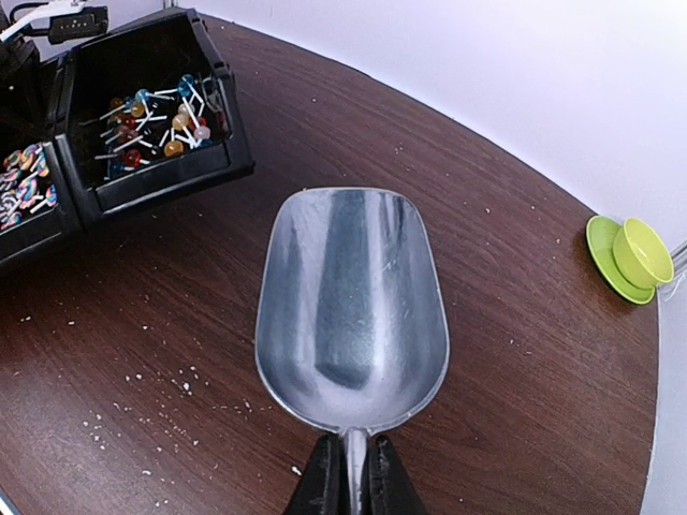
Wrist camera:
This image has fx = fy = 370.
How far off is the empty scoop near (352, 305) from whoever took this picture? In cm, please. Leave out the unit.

13.5

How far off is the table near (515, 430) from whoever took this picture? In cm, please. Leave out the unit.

27.9

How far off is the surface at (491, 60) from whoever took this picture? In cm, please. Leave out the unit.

45.9

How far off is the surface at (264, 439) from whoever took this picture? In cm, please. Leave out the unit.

24.0

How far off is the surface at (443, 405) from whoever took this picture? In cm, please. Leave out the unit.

28.3

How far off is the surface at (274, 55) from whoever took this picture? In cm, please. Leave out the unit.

54.3

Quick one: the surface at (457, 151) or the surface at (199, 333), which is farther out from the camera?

surface at (457, 151)

